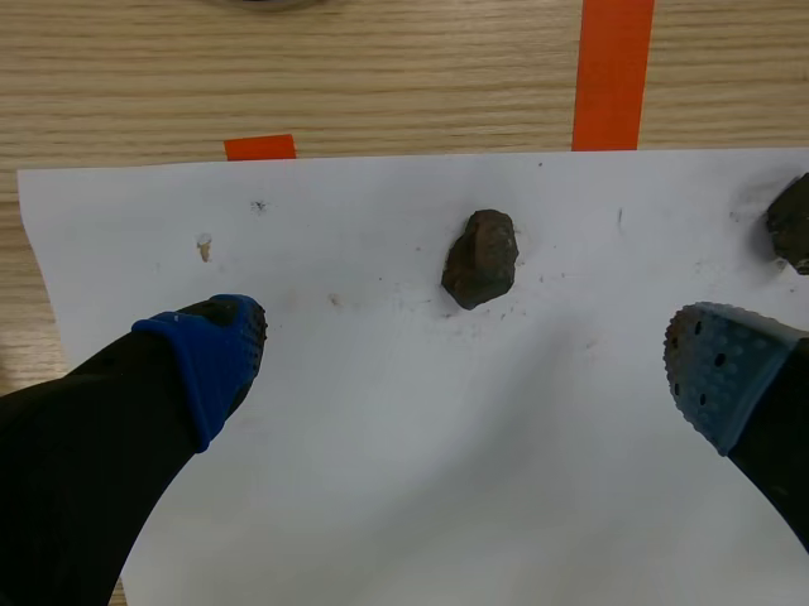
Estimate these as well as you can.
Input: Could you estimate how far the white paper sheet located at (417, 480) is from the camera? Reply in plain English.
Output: Somewhere near 18.5 cm.
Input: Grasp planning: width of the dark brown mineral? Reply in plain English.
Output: Probably around 2.1 cm.
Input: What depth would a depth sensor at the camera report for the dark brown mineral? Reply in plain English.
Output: About 13.7 cm from the camera.
